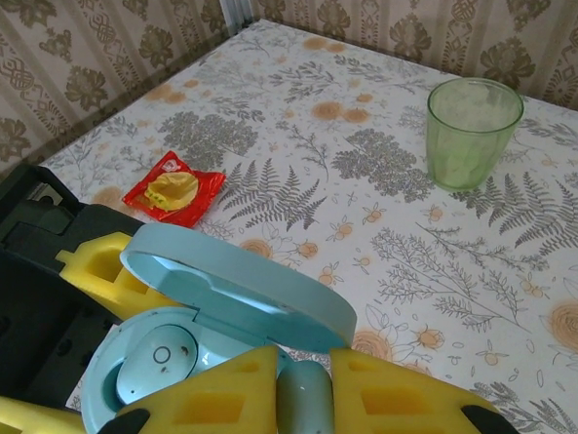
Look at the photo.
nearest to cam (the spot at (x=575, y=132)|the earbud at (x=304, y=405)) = the earbud at (x=304, y=405)
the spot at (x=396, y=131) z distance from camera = 47.2cm
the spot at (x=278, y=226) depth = 40.9cm
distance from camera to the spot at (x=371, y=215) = 39.9cm
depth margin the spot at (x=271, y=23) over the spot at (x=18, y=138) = 11.9cm
